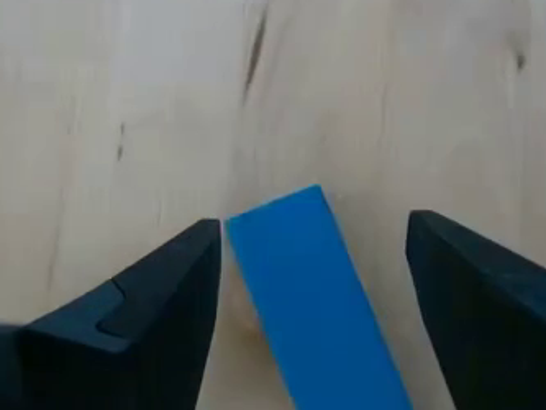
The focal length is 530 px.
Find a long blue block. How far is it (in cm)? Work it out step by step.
Location: (292, 255)
Opposite edges: (271, 349), (369, 308)
Size in the image = sqrt((369 - 271)**2 + (349 - 308)**2) = 106 px
Real size ~ 3.0 cm
Depth = focal length * real size / size in the image = 530 * 3.0 / 106 = 15.0 cm
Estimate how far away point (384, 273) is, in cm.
16.4
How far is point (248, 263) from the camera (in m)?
0.149
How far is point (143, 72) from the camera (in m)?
0.168
